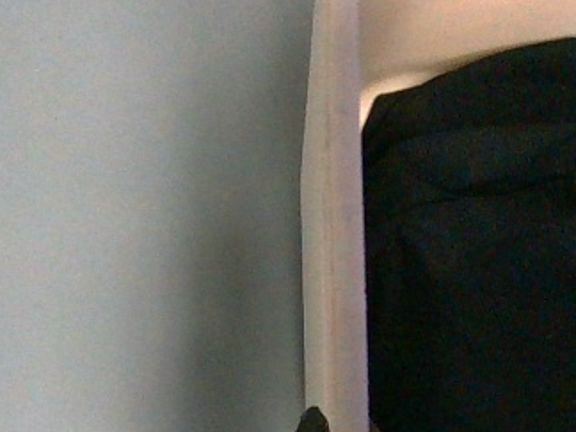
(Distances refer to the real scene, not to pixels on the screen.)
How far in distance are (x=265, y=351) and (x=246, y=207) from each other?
2.61 inches

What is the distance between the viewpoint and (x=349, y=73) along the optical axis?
0.082 meters

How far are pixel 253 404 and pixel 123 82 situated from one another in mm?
161

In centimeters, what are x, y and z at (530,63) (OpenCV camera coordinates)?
(9.3, -5.8, 28.6)

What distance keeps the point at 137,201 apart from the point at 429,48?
0.143m

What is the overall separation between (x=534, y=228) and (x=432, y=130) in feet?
0.175

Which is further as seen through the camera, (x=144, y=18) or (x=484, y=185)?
(x=144, y=18)

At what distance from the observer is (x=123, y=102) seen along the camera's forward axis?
337mm

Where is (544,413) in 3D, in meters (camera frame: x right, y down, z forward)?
(0.094, 0.072, 0.256)

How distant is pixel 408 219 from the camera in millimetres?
272

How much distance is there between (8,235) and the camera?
1.052 ft

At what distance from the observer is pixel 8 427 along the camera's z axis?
0.302 meters

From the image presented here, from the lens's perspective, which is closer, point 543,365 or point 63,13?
point 543,365

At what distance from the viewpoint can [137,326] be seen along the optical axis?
0.314 metres

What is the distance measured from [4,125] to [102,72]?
5.2cm

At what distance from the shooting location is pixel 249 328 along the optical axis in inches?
12.21

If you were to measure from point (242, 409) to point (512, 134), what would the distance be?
6.16 inches

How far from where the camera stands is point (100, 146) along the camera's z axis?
13.08 inches

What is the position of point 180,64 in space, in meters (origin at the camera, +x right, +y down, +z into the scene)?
(-0.051, -0.070, 0.341)

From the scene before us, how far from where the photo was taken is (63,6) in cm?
34.6

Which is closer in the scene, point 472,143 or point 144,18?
point 472,143
